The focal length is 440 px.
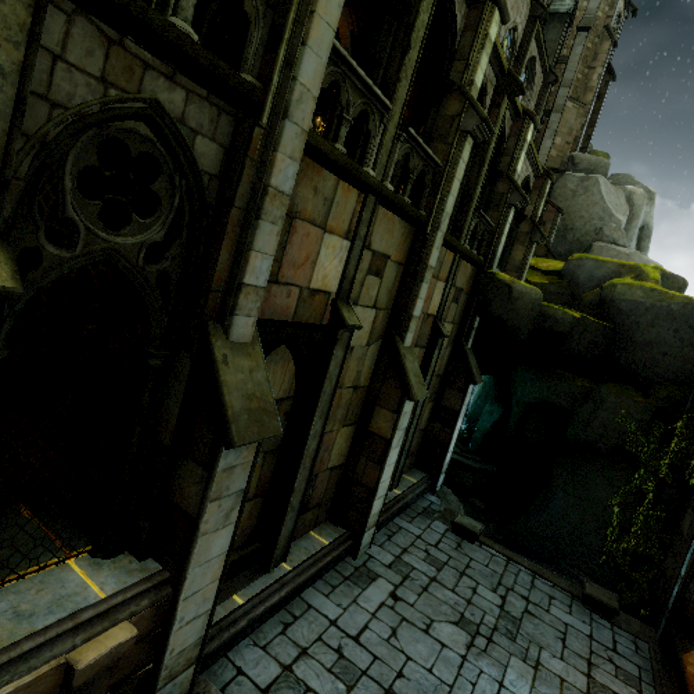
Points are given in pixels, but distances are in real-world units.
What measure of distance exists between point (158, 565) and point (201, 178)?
17.1ft

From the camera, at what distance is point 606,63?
27.6 m

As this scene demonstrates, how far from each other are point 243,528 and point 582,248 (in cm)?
2592

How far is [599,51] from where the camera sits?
2785 cm

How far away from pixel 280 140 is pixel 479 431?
1984 centimetres

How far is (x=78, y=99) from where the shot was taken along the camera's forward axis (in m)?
4.08

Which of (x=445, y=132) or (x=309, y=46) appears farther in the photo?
(x=445, y=132)

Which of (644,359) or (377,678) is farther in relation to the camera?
(644,359)

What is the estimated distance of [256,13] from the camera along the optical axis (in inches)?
206

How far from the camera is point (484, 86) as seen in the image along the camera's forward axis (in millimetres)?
12282

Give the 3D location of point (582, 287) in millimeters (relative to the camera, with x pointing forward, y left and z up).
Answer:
(21050, -11465, 2938)

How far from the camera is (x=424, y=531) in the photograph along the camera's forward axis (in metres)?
14.0

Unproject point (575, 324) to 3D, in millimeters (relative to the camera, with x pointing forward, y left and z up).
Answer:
(18046, -9491, 959)

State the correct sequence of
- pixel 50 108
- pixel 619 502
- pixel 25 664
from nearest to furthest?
pixel 50 108, pixel 25 664, pixel 619 502

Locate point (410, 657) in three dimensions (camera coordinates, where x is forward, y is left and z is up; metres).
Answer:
(9.14, -1.29, -6.14)

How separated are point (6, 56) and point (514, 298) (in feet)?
48.9

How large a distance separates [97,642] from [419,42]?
1058cm

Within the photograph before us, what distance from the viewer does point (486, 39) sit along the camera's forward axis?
399 inches

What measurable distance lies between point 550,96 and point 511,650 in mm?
31824

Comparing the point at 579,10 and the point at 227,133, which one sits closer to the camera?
the point at 227,133

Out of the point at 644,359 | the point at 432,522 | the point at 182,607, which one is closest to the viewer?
the point at 182,607

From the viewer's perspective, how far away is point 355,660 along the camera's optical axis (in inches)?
343

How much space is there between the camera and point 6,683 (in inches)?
181
